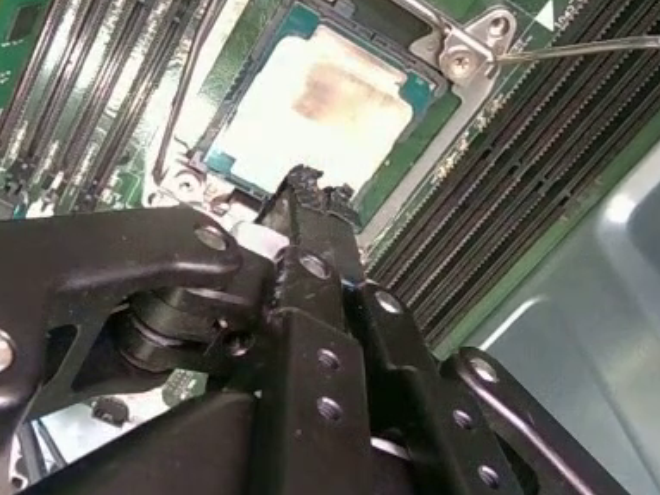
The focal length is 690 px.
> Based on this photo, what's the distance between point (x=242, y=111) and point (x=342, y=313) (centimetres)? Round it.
9 cm.
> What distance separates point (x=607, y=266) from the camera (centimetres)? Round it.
21 cm.
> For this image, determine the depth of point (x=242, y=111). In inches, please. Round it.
7 in.
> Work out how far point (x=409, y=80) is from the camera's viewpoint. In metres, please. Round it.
0.19 m.
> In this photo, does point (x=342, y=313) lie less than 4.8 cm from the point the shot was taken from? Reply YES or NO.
NO.
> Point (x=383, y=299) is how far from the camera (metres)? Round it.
0.13 m.
